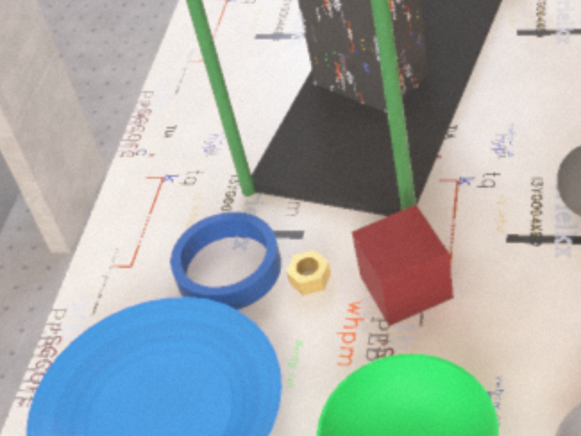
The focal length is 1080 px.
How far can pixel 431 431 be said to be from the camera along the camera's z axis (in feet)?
2.687

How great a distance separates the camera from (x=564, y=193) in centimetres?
90.8

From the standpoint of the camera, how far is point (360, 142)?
40.58 inches

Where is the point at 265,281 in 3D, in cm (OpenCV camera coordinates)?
(-2.1, 5.4, 93.2)

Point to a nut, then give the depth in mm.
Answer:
(304,265), 945 mm

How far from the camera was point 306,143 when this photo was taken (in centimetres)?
104.2

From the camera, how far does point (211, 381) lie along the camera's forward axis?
885mm

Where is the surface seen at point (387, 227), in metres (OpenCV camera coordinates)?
(0.079, 0.008, 0.887)

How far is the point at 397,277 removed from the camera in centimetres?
85.6

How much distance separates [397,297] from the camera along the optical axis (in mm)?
873

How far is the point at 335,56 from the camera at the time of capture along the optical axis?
3.422 ft

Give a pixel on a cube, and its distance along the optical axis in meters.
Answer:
[403,265], 0.858 meters
